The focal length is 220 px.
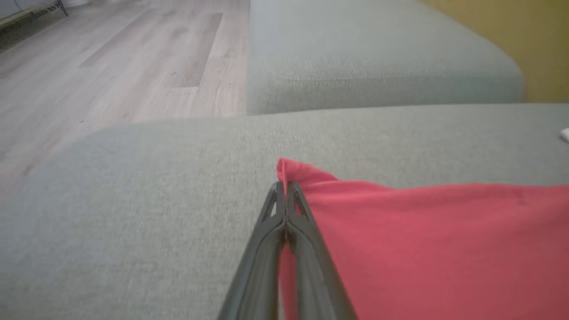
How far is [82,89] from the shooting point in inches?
38.65

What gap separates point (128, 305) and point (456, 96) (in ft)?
1.73

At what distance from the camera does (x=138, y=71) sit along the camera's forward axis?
1.09 m

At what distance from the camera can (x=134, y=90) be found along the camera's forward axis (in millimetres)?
973

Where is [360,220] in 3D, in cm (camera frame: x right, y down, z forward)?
(4.8, 3.2, 13.7)

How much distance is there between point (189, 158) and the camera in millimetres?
192

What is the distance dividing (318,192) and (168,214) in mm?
106

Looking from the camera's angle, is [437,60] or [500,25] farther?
[500,25]

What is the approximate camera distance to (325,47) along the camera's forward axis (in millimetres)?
388

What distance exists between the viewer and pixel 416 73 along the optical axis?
1.221 ft

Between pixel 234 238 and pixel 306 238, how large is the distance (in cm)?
7.7

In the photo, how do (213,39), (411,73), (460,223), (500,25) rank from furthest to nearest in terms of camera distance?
(213,39), (500,25), (411,73), (460,223)

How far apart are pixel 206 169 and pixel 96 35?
206.6cm

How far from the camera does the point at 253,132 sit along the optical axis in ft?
0.71

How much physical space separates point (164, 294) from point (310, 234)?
0.318 feet

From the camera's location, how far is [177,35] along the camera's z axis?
56.38 inches

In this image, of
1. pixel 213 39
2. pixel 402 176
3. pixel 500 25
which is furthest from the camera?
pixel 213 39

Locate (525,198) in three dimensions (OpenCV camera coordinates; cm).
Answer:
(16.9, 2.0, 14.4)

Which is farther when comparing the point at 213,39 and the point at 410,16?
the point at 213,39

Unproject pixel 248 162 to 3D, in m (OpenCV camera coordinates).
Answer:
(-0.031, -0.006, 0.184)

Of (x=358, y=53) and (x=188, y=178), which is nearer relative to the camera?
(x=188, y=178)

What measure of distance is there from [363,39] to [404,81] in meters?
0.11

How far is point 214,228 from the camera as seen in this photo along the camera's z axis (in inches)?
5.59
